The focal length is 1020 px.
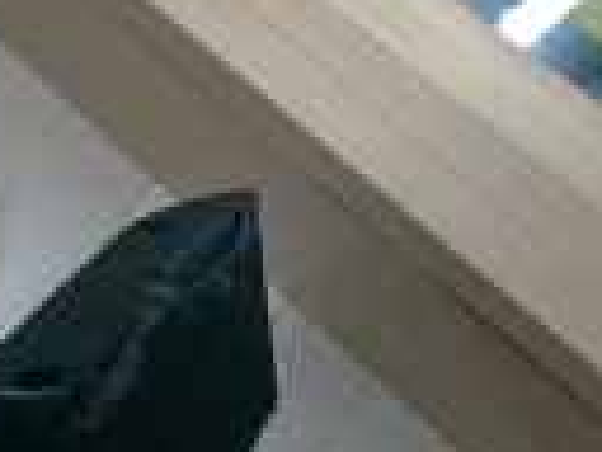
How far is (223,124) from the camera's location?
0.484ft

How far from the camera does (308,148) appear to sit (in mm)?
123

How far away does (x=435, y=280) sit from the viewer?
12.3 centimetres

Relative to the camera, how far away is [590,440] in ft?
0.393

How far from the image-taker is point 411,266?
126mm

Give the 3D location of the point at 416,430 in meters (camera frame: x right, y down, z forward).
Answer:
(0.021, 0.037, 0.184)

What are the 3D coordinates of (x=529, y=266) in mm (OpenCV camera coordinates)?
(25, 4, 108)

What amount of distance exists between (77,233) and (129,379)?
5.48 inches

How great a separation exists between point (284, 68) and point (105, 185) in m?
0.103

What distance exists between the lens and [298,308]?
198 mm

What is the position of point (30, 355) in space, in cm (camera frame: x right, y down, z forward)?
(-1.9, 0.9, 7.9)

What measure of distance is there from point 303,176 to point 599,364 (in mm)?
49

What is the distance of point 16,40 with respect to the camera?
0.224m

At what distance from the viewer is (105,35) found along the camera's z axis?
0.533ft

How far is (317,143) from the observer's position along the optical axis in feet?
0.392

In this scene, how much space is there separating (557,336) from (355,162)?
30mm
